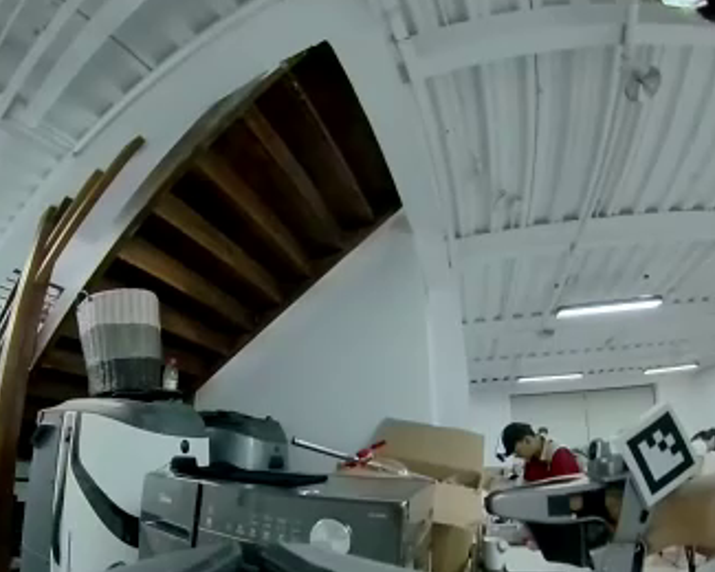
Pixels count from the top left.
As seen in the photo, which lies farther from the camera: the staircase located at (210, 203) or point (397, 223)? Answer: point (397, 223)
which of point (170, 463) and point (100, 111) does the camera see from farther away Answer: point (100, 111)
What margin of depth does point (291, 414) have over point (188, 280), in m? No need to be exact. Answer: 0.3
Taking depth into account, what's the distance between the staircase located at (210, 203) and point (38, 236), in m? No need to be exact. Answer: 1.1
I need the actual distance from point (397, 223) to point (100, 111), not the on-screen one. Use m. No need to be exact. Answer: 2.0
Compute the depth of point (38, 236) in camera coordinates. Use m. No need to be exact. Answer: 1.4
